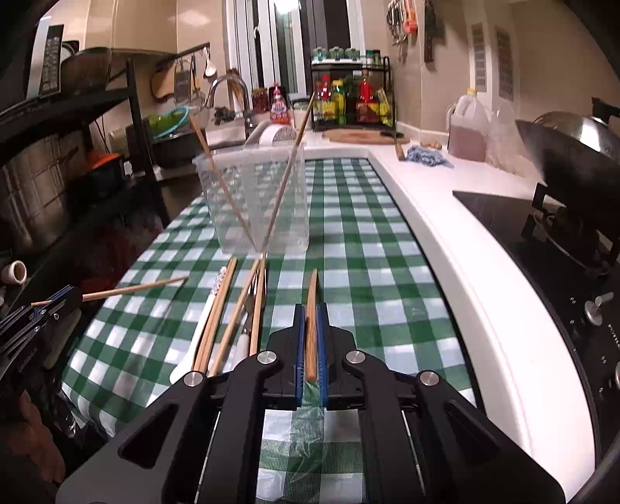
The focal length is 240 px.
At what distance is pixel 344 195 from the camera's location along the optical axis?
0.50m

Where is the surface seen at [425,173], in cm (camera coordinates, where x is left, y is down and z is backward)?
(-25.6, -17.6, -46.2)

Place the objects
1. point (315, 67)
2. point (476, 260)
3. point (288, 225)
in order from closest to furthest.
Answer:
1. point (476, 260)
2. point (288, 225)
3. point (315, 67)

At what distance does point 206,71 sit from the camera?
0.95m

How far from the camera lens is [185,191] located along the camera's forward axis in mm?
820

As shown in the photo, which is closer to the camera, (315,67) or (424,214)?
(424,214)

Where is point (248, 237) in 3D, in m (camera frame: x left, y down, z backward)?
(0.089, -0.023, -0.338)

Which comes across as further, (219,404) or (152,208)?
(152,208)

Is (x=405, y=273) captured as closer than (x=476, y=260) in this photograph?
No

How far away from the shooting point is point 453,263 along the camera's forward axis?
0.22 meters

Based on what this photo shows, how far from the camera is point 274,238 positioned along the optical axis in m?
0.34

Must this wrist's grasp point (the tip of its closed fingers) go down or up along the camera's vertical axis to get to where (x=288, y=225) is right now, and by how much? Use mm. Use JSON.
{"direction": "up", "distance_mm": 75}

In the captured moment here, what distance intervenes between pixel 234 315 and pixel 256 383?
0.622ft

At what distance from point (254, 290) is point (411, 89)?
3.128ft

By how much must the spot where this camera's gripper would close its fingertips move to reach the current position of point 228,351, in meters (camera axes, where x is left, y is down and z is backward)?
(0.084, 0.064, -0.090)

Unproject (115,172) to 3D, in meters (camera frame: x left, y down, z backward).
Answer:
(0.687, -0.286, -0.595)

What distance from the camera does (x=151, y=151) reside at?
71.9 centimetres

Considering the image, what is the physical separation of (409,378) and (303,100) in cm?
137.8

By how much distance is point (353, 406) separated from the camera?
66mm

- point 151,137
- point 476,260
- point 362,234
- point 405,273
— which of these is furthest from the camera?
point 151,137

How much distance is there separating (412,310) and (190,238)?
388 mm

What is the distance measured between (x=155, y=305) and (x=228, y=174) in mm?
202

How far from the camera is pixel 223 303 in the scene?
268mm

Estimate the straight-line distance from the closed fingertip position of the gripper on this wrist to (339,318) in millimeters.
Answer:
125

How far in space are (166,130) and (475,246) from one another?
4.461 ft

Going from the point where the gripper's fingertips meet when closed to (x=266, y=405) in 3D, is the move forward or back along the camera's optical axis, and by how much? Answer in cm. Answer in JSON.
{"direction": "back", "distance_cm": 6.3}

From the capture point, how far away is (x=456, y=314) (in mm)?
204
